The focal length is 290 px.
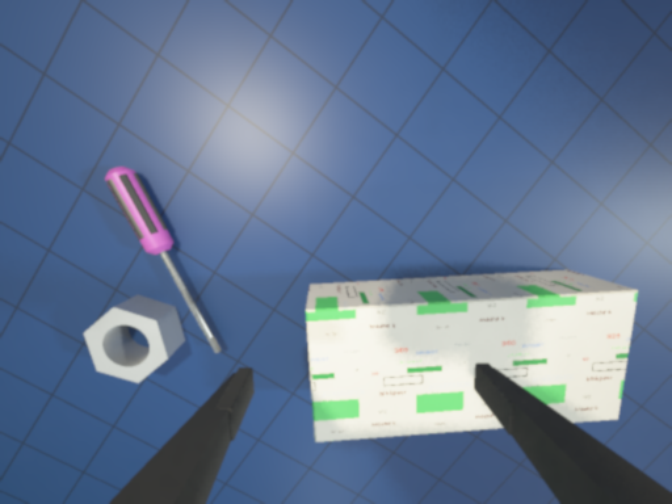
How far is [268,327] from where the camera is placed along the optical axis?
17.7 cm

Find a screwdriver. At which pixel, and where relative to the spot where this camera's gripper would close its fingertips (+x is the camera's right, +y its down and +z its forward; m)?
(151, 231), offset (-0.106, -0.057, 0.043)

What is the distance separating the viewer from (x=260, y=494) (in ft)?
0.652

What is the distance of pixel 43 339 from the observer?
0.172m

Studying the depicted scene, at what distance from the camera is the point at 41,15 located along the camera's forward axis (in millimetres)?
142

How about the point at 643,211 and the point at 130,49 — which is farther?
the point at 643,211

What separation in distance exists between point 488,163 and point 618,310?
0.316ft

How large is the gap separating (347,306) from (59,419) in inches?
7.96

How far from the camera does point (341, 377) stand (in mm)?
139

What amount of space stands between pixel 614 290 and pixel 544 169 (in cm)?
7.3

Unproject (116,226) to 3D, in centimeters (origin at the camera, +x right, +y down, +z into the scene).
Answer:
(-12.3, -1.4, 16.2)

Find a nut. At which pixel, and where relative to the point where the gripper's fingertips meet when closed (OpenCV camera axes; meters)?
(121, 345), offset (-0.133, 0.007, 0.058)

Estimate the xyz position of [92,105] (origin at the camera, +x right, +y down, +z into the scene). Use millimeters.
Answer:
(-127, -76, 150)

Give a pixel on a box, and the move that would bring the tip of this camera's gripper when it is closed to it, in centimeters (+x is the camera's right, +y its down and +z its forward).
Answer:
(454, 324), offset (4.6, -1.2, 3.0)

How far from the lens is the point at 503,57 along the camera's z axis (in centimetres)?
15.4

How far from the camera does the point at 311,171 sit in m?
0.161

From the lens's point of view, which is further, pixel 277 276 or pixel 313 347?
pixel 277 276

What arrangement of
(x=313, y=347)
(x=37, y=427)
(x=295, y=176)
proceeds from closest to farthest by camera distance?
(x=313, y=347) < (x=295, y=176) < (x=37, y=427)

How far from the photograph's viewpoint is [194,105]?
15.2 cm

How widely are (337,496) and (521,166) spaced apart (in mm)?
248
